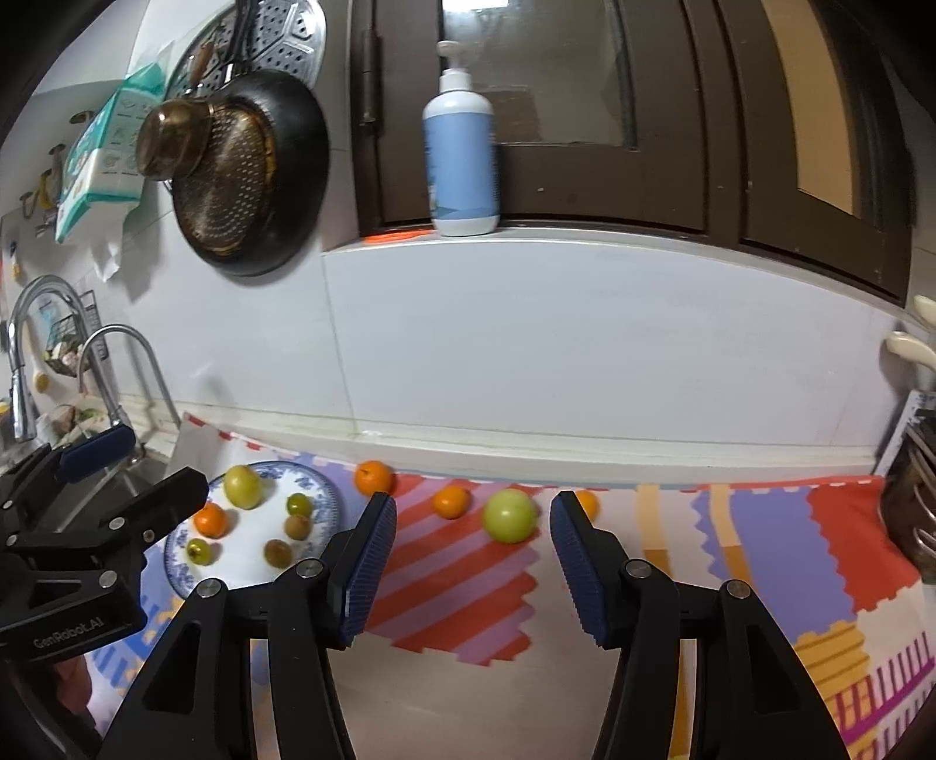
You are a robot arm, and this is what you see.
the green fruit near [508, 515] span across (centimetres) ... 4.8
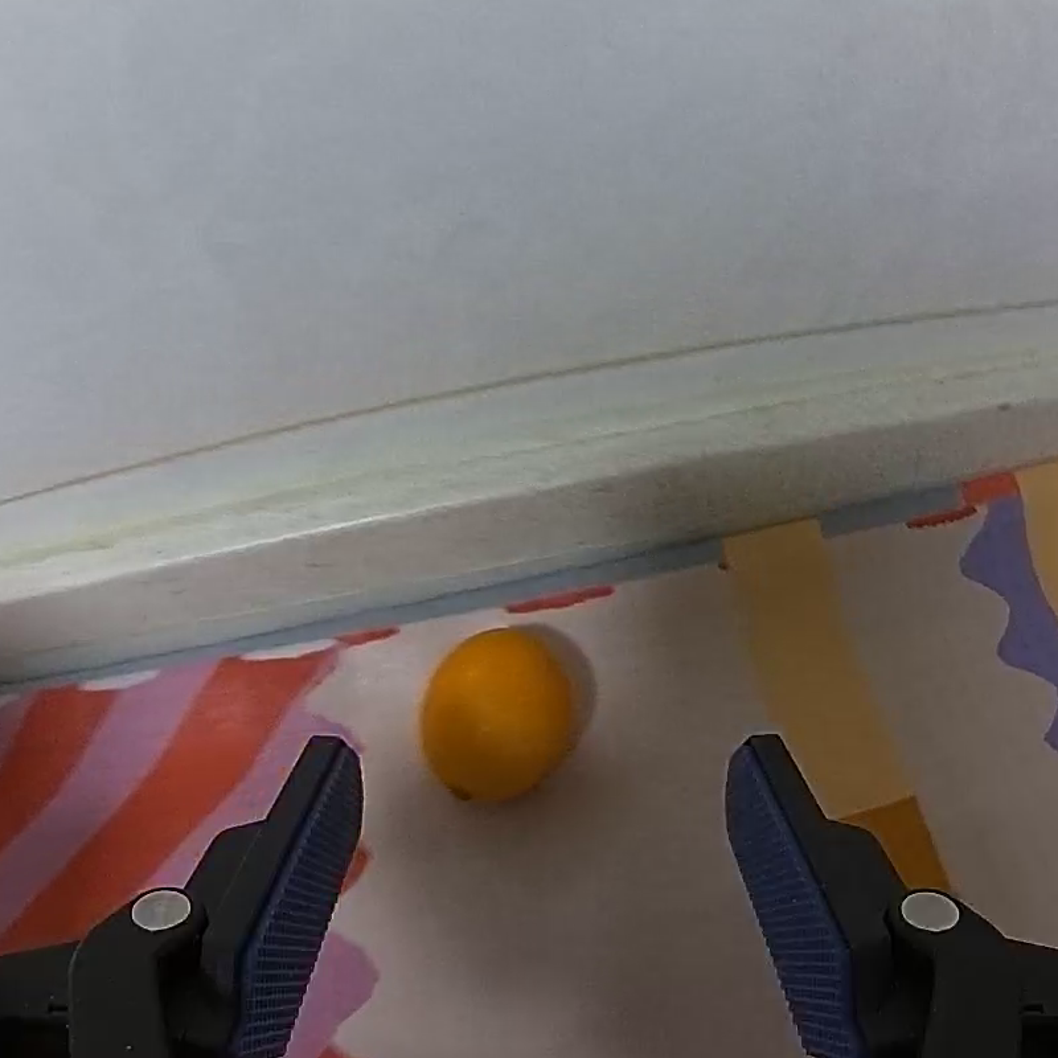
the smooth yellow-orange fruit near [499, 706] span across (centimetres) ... 3.2
